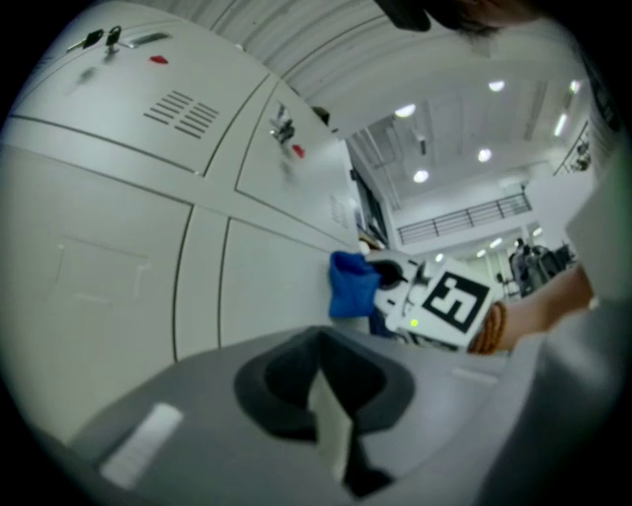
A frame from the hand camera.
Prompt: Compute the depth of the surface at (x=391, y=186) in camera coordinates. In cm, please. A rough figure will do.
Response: Looks like 449 centimetres.

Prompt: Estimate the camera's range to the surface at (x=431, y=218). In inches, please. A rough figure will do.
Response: About 179 inches.

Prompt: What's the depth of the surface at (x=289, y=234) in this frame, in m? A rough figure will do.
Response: Approximately 0.18 metres.

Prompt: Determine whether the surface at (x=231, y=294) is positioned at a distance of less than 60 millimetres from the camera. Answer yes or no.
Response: No

